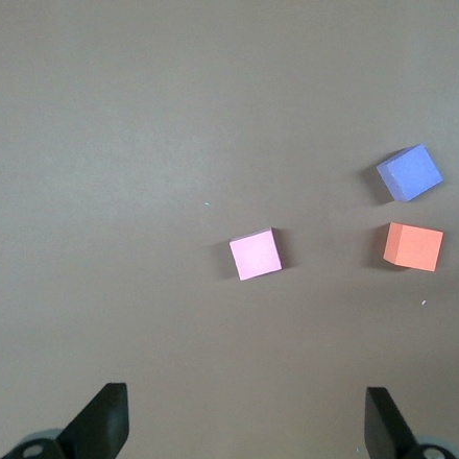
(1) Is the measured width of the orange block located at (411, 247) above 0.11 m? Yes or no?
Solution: no
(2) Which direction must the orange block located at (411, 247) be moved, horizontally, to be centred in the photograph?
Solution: left
